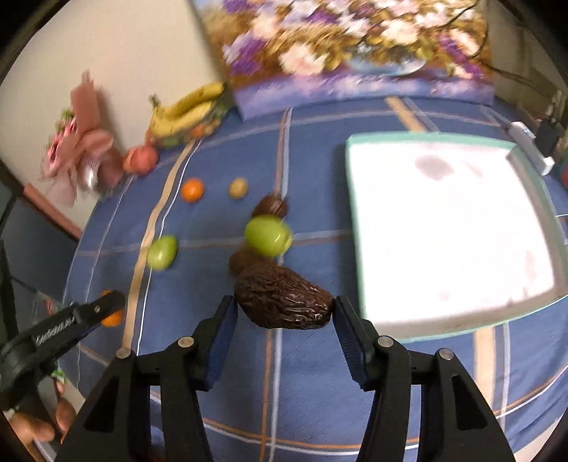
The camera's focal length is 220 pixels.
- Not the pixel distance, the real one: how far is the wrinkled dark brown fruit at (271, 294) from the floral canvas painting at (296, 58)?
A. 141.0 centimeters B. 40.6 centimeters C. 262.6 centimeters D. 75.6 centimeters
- B.
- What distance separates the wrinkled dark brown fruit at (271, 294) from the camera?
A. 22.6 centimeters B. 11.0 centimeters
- B.
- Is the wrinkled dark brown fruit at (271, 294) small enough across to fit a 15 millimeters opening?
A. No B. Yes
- A.
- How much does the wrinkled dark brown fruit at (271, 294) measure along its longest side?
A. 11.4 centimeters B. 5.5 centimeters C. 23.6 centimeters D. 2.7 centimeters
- B.
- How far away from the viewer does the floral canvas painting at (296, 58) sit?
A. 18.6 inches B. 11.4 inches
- B.
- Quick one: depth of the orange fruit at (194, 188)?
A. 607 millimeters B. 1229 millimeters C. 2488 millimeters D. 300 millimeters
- D.
